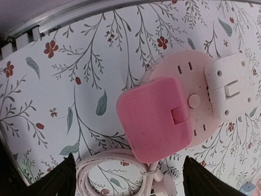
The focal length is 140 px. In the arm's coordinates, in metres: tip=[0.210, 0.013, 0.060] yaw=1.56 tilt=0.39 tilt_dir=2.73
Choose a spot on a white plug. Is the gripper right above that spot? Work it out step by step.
White plug: pixel (230, 87)
Going straight down, the gripper lands at: (122, 138)
Error right in the image ≈ 0.100 m
Error up in the image ≈ 0.057 m
Image right, in the arm's axes = (cos(yaw), sin(yaw)) = (cos(1.56), sin(1.56)) = (0.011, 1.000)
Image up, in the arm's axes = (-sin(yaw), cos(yaw)) = (-1.000, 0.011)
Move = error right * image right + error up * image up = 0.100 * (0.011, 1.000) + 0.057 * (-1.000, 0.011) = (-0.056, 0.101) m
Target = tip + move = (0.210, 0.013) + (-0.056, 0.101) = (0.154, 0.114) m
Distance to move = sqrt((-0.056)^2 + 0.101^2) = 0.115 m
Lined up (within 0.02 m)? 0.115 >= 0.02, so no
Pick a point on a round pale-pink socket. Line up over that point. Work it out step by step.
Round pale-pink socket: pixel (191, 78)
Going straight down, the gripper lands at: (122, 138)
Error right in the image ≈ 0.064 m
Error up in the image ≈ 0.066 m
Image right, in the arm's axes = (cos(yaw), sin(yaw)) = (cos(1.56), sin(1.56)) = (0.011, 1.000)
Image up, in the arm's axes = (-sin(yaw), cos(yaw)) = (-1.000, 0.011)
Move = error right * image right + error up * image up = 0.064 * (0.011, 1.000) + 0.066 * (-1.000, 0.011) = (-0.065, 0.065) m
Target = tip + move = (0.210, 0.013) + (-0.065, 0.065) = (0.145, 0.078) m
Distance to move = sqrt((-0.065)^2 + 0.065^2) = 0.092 m
Lined up already (within 0.02 m)? 0.092 >= 0.02, so no
